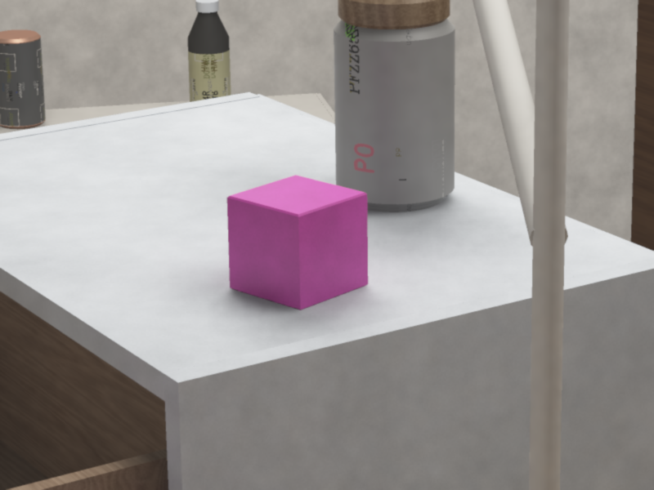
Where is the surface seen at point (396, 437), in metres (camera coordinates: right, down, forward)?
(0.031, 0.084, 0.950)

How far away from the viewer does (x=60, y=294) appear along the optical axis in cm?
98.7

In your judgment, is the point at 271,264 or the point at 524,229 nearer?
the point at 271,264

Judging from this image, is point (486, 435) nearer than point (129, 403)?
Yes

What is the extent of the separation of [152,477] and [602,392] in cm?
22.6

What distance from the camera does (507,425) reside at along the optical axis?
98.3 cm

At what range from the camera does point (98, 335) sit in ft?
3.09

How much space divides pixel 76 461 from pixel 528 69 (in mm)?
2771

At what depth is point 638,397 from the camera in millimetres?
1023

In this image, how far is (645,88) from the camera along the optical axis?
1517 millimetres

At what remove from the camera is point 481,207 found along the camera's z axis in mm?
1102

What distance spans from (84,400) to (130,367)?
0.19m

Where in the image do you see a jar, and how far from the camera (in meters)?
(395, 102), 1.073 meters

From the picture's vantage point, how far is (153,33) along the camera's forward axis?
3681mm

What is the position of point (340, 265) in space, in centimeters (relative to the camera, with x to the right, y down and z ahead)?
(0.6, 0.9, 97.4)

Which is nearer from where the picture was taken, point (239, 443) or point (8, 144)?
point (239, 443)

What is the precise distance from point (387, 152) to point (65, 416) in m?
0.22

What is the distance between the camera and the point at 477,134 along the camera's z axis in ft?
12.61
